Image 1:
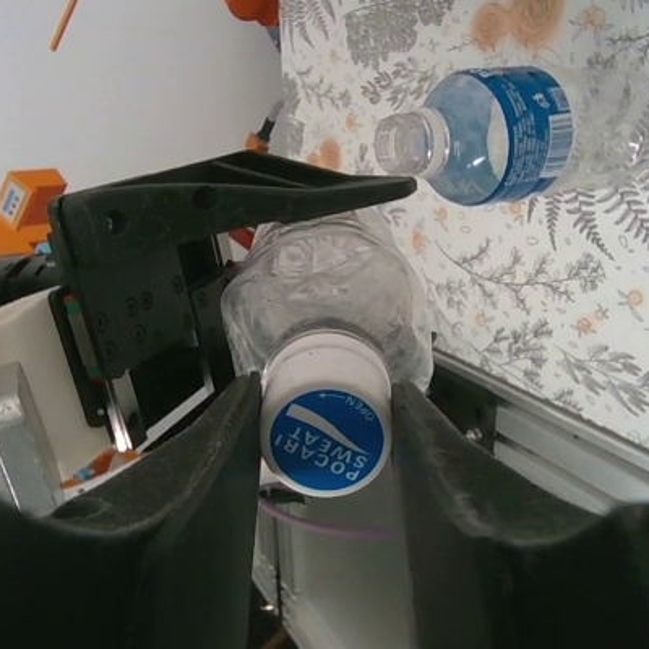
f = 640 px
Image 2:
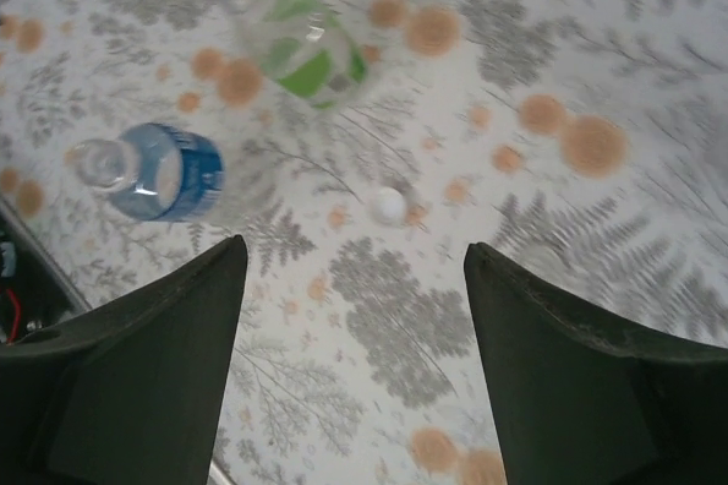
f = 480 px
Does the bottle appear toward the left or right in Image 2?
left

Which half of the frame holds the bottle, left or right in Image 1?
right

